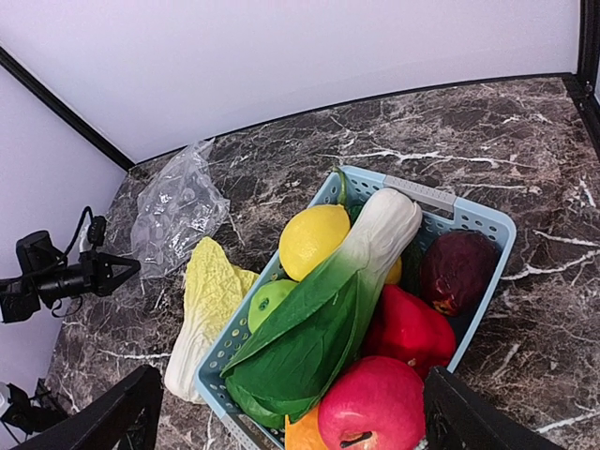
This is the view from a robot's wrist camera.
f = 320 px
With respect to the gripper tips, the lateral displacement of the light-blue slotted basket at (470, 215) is 0.162 metres to the right.
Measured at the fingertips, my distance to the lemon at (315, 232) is 0.207 metres.
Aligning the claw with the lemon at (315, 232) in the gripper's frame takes 0.021 metres to the right and 0.045 metres down.
